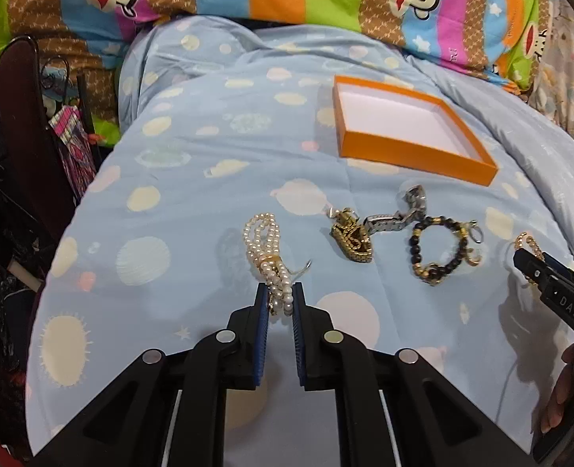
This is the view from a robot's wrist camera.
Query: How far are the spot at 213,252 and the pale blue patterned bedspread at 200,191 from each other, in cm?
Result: 6.7 centimeters
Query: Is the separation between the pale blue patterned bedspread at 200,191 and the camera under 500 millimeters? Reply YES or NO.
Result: YES
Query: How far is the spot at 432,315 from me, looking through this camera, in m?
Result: 0.142 meters
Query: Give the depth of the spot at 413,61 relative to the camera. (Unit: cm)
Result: 49.1 centimeters
